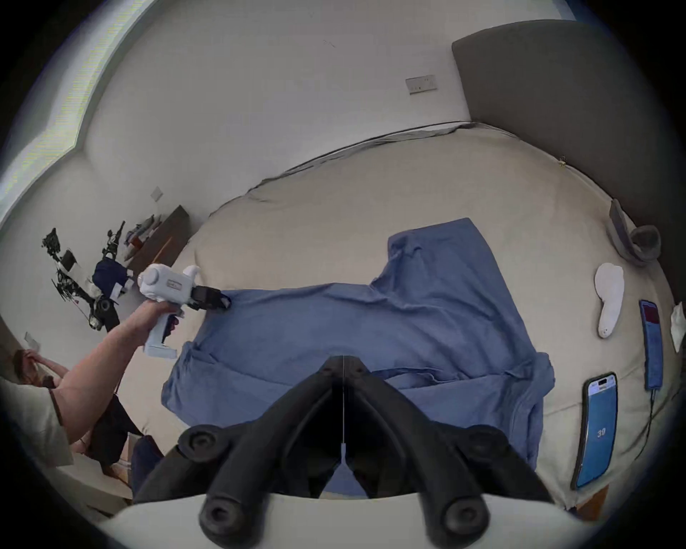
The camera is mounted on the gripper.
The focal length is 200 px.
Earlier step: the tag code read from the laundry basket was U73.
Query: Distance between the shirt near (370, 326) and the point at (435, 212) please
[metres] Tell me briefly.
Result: Roughly 0.28 metres in a straight line.
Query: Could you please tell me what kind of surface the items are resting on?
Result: They are resting on what looks like a bed with a beige cover.
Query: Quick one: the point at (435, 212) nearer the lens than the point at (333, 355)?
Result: Nope
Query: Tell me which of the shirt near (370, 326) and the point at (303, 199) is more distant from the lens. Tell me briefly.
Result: The farther one is the point at (303, 199).
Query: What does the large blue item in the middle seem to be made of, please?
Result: Soft fabric
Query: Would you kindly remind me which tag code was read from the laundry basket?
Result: The tag code read from the laundry basket was U73.
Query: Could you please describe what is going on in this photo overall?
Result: A blue garment lies spread on a bed with a beige cover, and a person's hand at the left holds a white gripper device at the garment's edge. A phone with a lit screen and a few other small items lie on the right. The black jaws of another gripper fill the bottom of the view.
